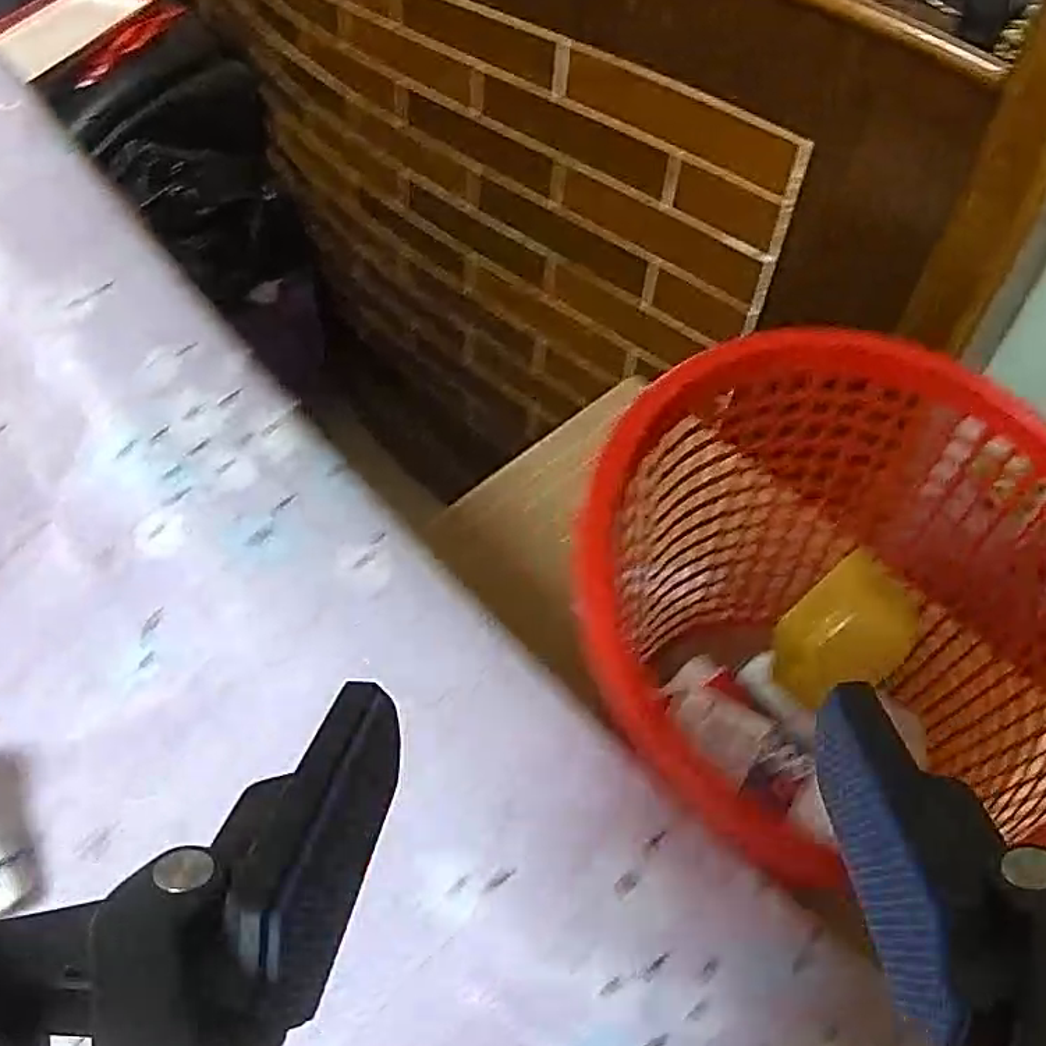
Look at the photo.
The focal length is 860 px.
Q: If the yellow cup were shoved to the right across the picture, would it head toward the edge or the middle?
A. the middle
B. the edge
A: B. the edge
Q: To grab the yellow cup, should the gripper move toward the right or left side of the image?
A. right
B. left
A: A. right
